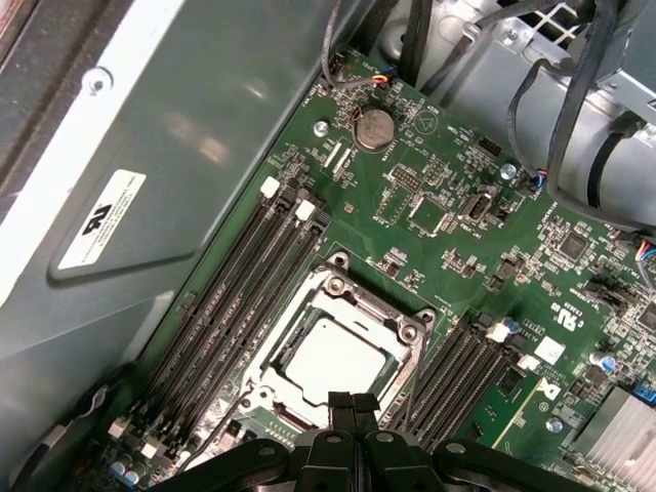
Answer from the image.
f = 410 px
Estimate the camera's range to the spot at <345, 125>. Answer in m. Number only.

0.212

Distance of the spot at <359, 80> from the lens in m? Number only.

0.207

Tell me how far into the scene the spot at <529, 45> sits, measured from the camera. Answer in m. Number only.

0.220

